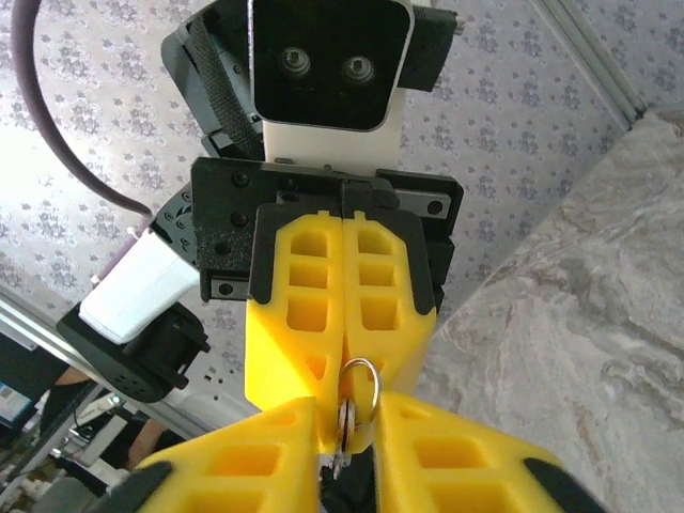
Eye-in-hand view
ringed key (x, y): (344, 426)
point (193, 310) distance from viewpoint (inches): 27.2
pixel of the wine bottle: no wine bottle in this image
